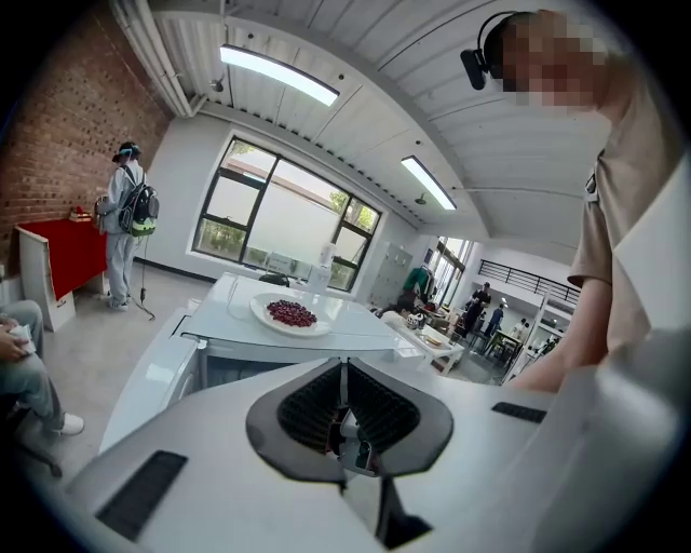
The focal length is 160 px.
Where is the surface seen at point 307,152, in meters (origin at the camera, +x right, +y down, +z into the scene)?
(-0.679, -2.264, 2.457)

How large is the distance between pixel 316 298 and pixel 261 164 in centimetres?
330.3

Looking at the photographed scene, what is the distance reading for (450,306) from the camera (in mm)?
5477

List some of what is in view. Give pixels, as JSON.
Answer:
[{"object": "backpack", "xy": [129, 204]}]

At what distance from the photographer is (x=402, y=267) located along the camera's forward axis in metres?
3.829

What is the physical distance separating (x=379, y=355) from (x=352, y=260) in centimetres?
378.7

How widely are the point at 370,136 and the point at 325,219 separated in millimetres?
1862

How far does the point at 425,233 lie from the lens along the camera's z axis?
4.066 metres

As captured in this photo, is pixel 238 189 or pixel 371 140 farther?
pixel 238 189

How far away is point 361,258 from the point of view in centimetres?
409.8

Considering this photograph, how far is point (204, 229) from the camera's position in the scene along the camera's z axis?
2.333 m

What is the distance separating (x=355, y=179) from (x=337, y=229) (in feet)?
3.693

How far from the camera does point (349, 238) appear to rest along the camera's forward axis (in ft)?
12.448

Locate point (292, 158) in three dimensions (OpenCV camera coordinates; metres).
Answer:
(-1.001, -2.287, 2.592)

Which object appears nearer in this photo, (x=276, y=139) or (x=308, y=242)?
(x=276, y=139)

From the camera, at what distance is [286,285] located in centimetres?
258.9

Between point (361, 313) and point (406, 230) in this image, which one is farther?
point (406, 230)

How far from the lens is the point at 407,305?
184.4 cm
